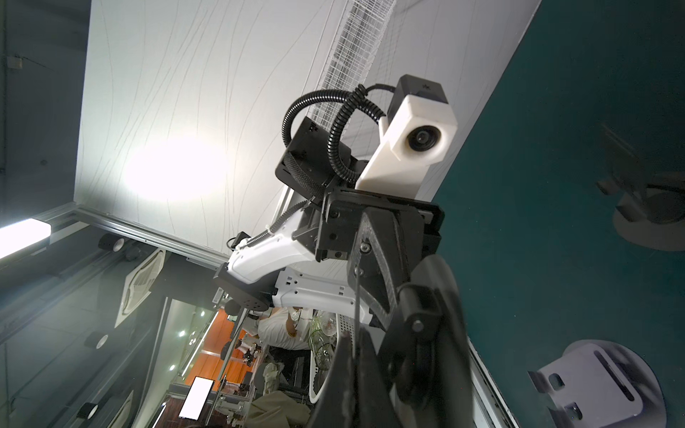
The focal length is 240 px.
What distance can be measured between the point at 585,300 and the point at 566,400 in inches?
4.29

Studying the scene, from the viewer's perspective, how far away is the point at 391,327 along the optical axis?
0.360 ft

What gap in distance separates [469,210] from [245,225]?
63.7cm

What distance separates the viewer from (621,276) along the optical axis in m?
0.269

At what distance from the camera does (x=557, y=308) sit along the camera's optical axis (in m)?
0.316

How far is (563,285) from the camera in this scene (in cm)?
32.0

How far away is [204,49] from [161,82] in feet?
0.468

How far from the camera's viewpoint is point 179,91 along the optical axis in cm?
62.2

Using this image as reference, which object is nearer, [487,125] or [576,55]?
[576,55]

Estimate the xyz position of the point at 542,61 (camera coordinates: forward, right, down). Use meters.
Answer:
(0.497, 0.396, -0.284)

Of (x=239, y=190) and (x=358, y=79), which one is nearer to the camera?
(x=358, y=79)

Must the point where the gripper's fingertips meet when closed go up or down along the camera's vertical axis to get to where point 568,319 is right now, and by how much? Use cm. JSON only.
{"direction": "down", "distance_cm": 7.9}

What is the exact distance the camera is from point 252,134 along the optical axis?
2.168 ft

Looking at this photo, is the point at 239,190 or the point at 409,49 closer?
the point at 409,49

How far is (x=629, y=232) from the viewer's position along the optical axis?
0.276 metres

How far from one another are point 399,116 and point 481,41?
62.4cm

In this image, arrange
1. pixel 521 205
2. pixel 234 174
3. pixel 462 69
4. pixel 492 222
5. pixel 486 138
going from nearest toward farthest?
pixel 521 205 → pixel 492 222 → pixel 486 138 → pixel 462 69 → pixel 234 174

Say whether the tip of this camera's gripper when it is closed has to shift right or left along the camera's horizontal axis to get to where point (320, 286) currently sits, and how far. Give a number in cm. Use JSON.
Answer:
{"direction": "left", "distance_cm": 5.7}

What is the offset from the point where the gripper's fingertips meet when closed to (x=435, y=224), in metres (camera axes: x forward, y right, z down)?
(0.122, 0.076, -0.037)

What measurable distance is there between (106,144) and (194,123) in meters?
0.264

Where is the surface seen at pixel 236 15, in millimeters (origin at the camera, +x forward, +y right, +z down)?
(564, -269, -423)

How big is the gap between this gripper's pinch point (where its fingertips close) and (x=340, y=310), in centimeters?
38.9

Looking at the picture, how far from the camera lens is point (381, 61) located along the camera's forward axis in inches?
23.72

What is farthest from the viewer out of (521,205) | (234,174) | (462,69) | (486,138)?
(234,174)

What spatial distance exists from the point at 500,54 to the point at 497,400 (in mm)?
693

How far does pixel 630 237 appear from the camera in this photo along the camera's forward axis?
0.274 meters

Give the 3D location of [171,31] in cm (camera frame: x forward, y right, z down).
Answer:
(57.5, -43.0, -39.5)
